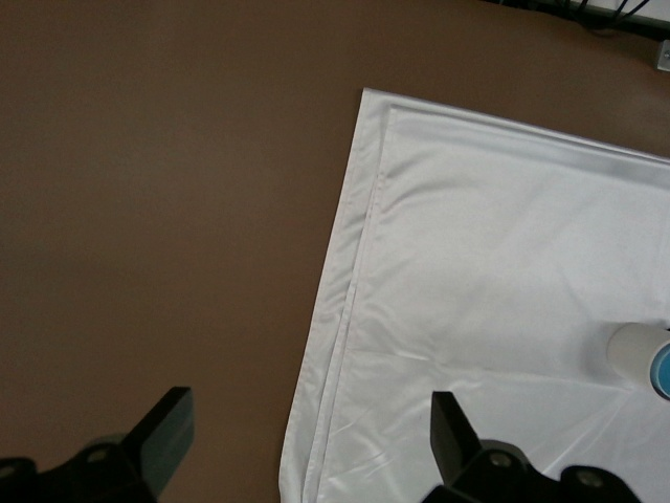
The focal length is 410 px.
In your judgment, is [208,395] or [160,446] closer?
[160,446]

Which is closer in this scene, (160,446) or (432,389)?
(160,446)

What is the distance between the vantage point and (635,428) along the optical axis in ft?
2.04

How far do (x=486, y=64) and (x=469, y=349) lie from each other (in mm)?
413

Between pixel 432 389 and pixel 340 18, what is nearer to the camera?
pixel 340 18

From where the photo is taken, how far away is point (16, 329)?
0.59m

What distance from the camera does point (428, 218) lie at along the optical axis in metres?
0.59

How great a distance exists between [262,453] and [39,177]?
0.52 meters

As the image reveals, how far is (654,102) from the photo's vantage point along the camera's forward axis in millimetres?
581

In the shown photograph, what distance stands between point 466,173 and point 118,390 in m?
0.60

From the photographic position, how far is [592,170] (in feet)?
1.92

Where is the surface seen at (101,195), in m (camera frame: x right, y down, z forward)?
(-0.339, -0.086, 0.575)

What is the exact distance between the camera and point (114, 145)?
56.9 centimetres

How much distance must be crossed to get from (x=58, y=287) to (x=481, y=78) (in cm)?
67.9

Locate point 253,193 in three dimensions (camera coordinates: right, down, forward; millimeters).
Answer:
(-121, -90, 580)

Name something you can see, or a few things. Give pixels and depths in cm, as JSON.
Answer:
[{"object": "mug", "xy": [634, 350], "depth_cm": 55.8}]

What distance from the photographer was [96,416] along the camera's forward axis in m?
0.60

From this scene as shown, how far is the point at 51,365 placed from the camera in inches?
23.33
